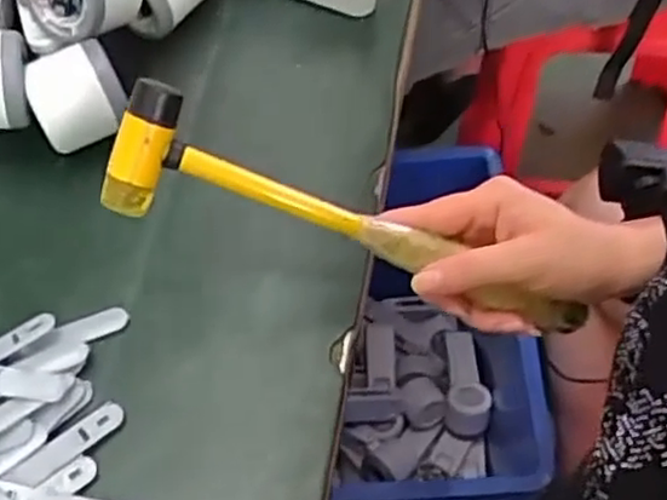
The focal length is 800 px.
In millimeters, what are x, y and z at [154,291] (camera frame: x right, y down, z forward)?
(-106, 24, 469)

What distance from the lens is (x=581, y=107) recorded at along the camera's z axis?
139.9cm

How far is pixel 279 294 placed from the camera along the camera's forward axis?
47.0cm

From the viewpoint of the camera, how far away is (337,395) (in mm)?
432

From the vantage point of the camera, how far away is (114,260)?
47.5 cm

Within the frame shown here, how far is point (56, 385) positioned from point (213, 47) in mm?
265

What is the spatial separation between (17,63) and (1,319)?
159 millimetres

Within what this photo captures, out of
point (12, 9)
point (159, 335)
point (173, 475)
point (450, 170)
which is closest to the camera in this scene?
point (173, 475)

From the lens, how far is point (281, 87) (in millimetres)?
556

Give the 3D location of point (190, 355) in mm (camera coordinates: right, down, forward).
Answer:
(-82, 60, 453)

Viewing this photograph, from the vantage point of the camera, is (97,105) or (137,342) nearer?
(137,342)

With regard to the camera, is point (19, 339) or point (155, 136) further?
point (19, 339)

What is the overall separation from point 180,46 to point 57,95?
10.6 centimetres

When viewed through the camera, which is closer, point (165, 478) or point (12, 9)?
point (165, 478)

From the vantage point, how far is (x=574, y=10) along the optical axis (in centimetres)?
91.0

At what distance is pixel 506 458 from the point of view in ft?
3.419

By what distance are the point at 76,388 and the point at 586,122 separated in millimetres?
1190

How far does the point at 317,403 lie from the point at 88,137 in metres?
0.226

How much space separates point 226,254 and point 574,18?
0.611 meters

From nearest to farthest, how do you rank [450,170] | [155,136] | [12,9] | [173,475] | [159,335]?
1. [155,136]
2. [173,475]
3. [159,335]
4. [12,9]
5. [450,170]

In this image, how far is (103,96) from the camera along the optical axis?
19.51 inches

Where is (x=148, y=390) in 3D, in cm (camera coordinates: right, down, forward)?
(-10.3, 7.8, 43.7)

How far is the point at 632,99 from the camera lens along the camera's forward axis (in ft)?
4.545
